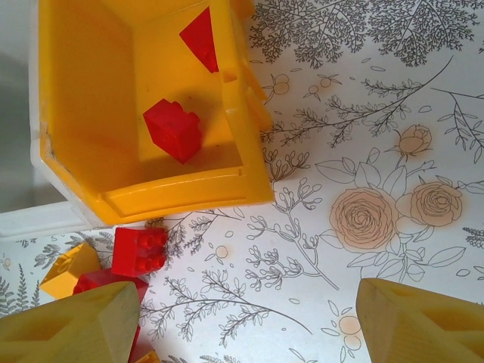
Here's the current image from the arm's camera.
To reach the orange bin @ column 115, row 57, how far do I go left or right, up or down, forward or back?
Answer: 0.10 m left, 0.06 m up and 0.18 m forward
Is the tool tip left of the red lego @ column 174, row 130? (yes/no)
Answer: no
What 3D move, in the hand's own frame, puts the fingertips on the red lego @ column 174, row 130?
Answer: 0.05 m left, 0.02 m up and 0.12 m forward
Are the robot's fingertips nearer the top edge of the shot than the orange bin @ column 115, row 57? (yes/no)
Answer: no
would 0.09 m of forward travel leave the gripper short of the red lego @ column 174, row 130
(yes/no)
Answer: yes
